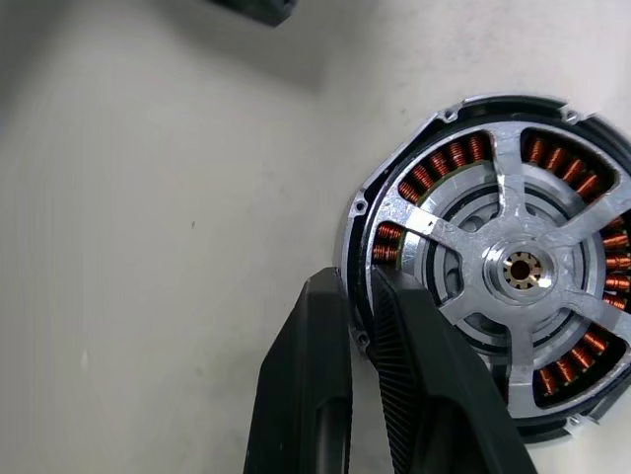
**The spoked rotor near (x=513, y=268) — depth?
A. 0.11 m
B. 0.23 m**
A

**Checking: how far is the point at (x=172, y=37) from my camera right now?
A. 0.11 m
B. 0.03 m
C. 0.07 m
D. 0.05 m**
A

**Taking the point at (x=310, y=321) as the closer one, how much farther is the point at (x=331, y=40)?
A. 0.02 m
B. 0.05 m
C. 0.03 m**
B

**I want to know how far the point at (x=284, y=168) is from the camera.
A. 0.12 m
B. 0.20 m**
A

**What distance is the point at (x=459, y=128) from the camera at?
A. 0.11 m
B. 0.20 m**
A

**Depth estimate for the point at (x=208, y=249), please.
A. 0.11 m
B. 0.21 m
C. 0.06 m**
A

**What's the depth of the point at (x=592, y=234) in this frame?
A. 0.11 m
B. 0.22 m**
A

